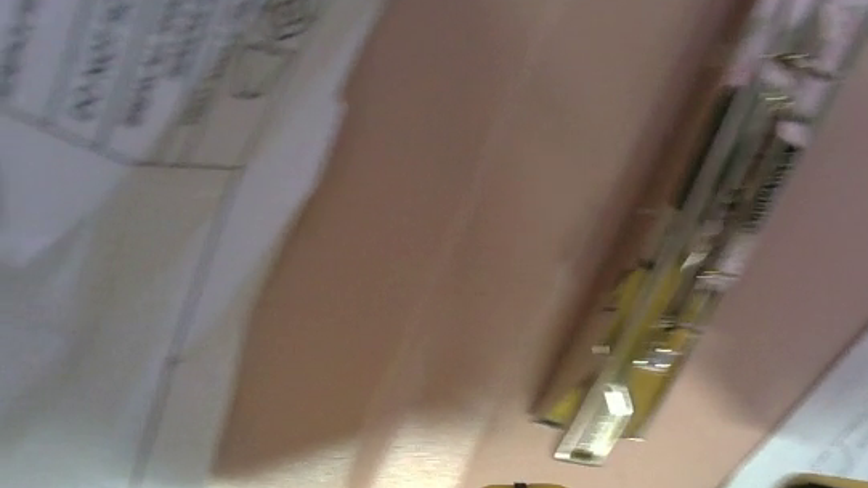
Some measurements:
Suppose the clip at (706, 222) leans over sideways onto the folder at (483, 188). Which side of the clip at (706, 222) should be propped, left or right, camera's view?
left

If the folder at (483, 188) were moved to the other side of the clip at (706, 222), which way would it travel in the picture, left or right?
right

